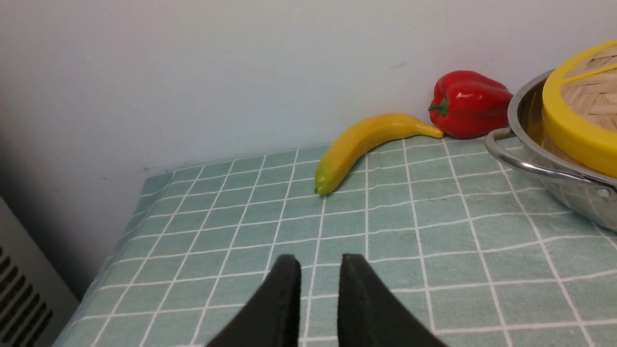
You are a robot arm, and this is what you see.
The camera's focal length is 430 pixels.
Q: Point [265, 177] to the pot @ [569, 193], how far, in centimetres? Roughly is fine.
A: About 33 cm, straight-line.
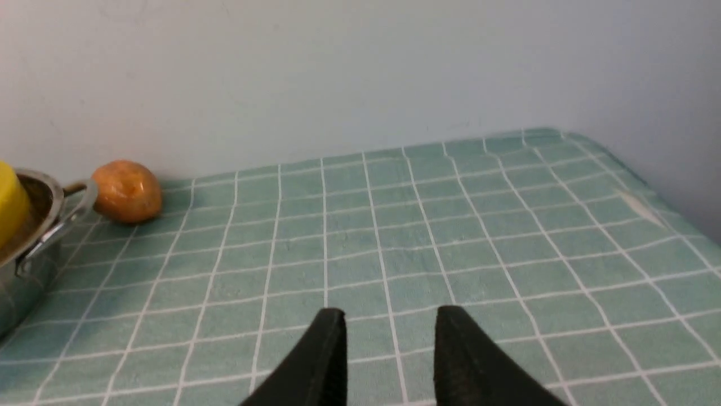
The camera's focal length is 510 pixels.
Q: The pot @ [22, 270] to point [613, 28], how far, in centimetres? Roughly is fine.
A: About 58 cm, straight-line.
